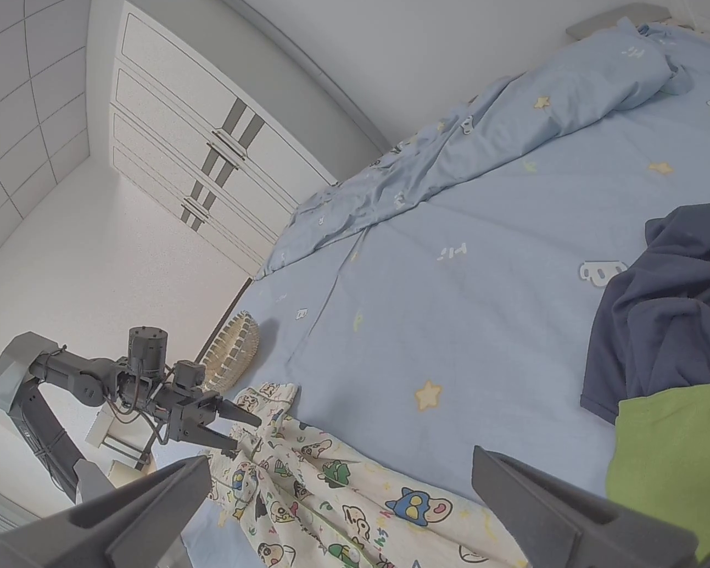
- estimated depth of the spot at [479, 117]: 0.6 metres
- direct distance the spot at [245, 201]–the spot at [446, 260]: 1.7 metres
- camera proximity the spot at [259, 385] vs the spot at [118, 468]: the spot at [259, 385]
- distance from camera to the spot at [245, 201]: 1.8 metres
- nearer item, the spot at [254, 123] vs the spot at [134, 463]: the spot at [254, 123]
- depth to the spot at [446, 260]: 0.4 metres
